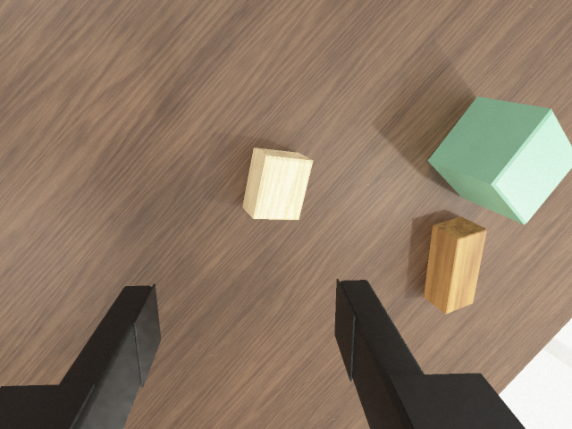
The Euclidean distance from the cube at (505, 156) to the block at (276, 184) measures 6 inches.
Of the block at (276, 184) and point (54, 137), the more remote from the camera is the block at (276, 184).
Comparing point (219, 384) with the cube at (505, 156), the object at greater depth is point (219, 384).
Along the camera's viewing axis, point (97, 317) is 9 inches out.
